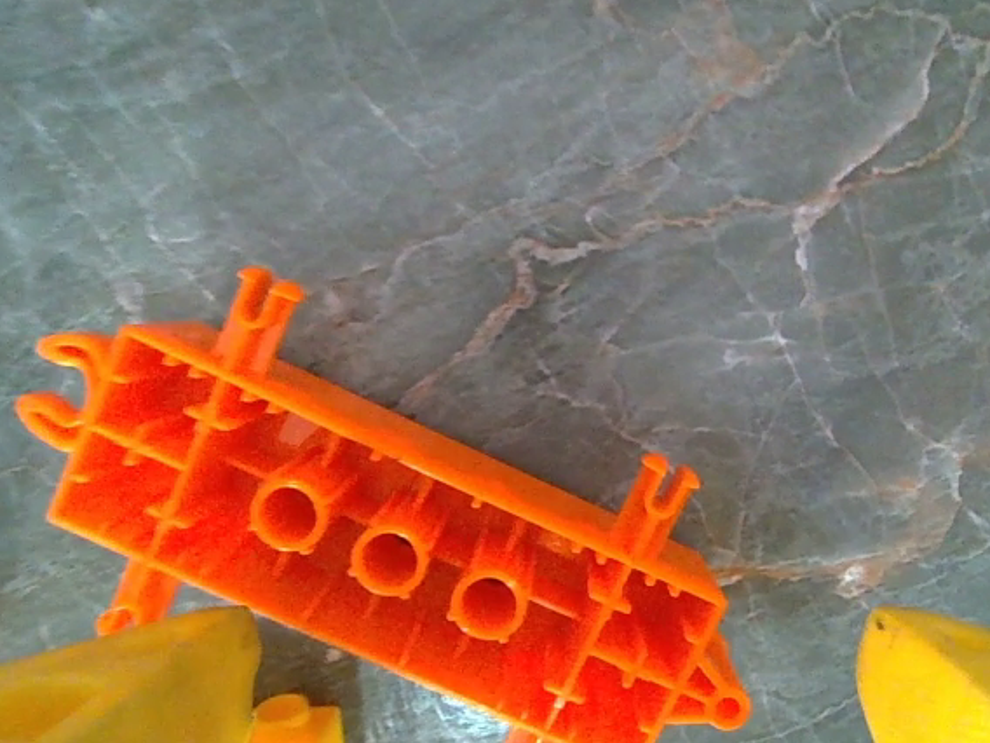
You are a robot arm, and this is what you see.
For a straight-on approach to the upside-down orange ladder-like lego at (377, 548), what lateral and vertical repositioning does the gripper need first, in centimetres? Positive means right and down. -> (-2.7, -0.6)
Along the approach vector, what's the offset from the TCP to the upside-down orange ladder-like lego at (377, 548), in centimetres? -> 1.2
